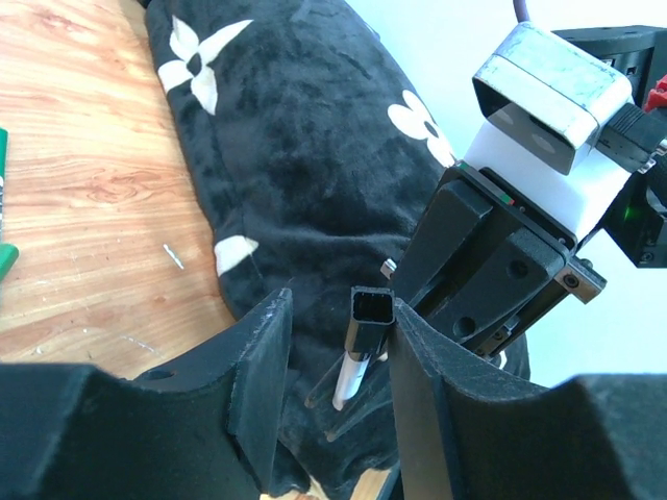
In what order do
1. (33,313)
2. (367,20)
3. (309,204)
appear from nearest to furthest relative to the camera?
(33,313)
(309,204)
(367,20)

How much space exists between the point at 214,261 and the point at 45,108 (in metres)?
0.184

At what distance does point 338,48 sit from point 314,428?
0.366 meters

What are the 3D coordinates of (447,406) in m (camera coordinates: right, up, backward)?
(0.016, -0.023, -0.061)

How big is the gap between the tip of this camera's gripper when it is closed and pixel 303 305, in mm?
180

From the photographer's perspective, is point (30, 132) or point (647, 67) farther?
point (30, 132)

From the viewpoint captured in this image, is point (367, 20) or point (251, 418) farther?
point (367, 20)

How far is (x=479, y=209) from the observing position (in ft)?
0.526

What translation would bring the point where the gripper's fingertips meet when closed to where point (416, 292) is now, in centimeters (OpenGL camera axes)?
(3.4, 0.2, -3.0)

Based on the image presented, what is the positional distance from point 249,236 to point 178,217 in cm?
7.3

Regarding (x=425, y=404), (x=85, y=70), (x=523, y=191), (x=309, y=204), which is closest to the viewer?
(x=425, y=404)

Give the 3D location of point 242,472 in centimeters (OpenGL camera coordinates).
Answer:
(-1.9, -4.1, -7.7)

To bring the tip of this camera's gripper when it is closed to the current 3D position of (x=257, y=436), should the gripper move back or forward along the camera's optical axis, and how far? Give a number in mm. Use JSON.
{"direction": "back", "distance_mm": 62}

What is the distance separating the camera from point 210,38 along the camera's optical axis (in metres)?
0.439

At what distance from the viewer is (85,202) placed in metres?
0.312

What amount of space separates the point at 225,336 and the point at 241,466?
0.033 metres

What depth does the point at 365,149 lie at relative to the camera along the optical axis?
0.373m

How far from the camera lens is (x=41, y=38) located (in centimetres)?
35.9

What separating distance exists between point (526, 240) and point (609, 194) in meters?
0.035

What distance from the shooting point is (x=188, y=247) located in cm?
37.3

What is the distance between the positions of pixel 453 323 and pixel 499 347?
51 mm

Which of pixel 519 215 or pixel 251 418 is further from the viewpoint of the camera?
pixel 519 215

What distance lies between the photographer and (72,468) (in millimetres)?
33

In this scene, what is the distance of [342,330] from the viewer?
0.302m

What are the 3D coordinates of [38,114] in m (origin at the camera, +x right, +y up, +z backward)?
(-0.238, 0.110, -0.317)

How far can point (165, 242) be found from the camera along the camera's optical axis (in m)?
0.355

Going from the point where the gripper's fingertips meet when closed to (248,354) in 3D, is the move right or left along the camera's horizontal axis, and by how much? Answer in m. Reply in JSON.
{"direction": "left", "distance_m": 0.019}
